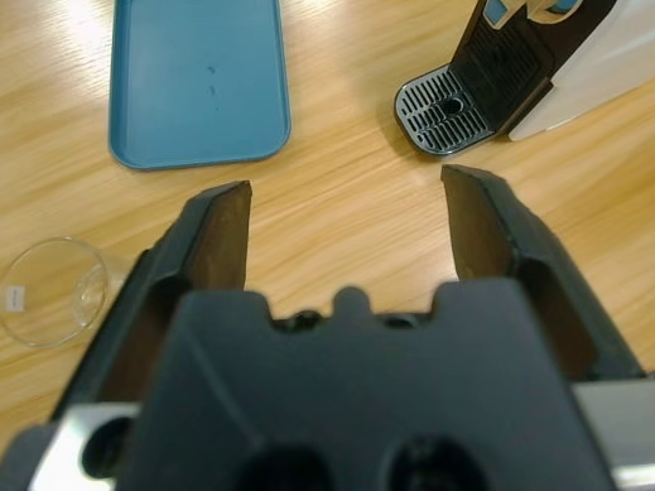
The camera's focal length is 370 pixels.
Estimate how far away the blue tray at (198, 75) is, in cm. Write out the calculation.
True span ≈ 17.0 cm
Edge pixels: (111, 71), (283, 56)
Span in the image = √((283 - 111)² + (71 - 56)²) = 173 px
Distance from the camera = focal length × true span / span in the image = 370 × 17.0 / 173 = 36.4 cm
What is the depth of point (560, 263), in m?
0.07
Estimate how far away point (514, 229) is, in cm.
8.3
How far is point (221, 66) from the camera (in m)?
0.38
